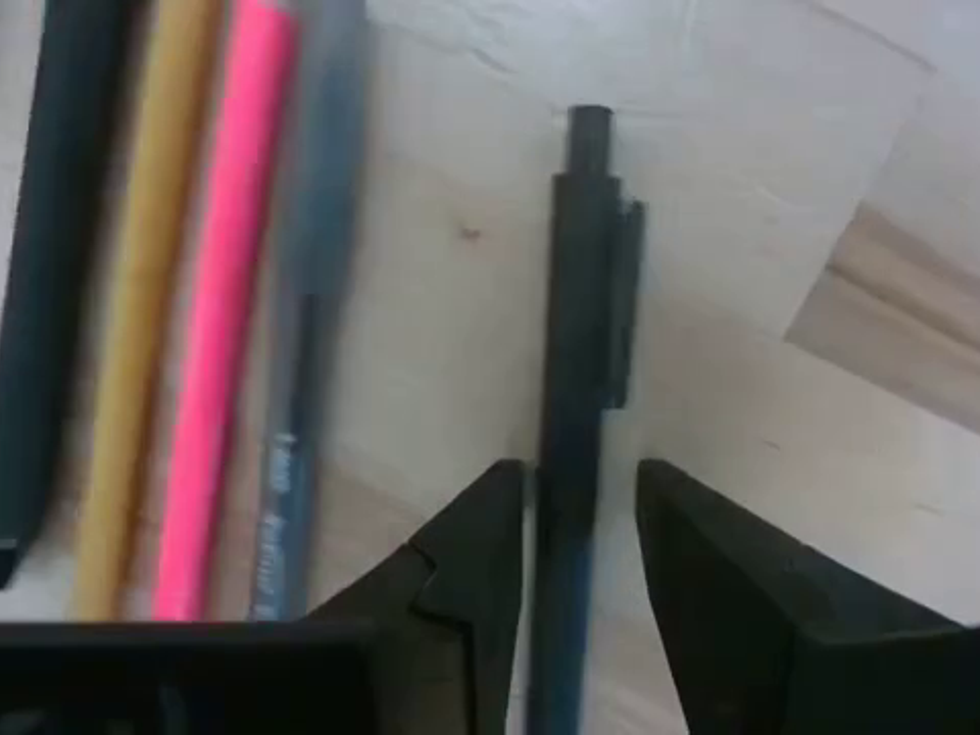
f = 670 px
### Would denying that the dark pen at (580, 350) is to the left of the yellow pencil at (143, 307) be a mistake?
No.

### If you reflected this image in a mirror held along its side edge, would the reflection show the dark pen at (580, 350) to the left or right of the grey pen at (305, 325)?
Left.

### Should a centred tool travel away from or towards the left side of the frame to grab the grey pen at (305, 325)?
Towards.

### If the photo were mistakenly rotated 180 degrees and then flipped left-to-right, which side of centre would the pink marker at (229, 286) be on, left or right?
Left.

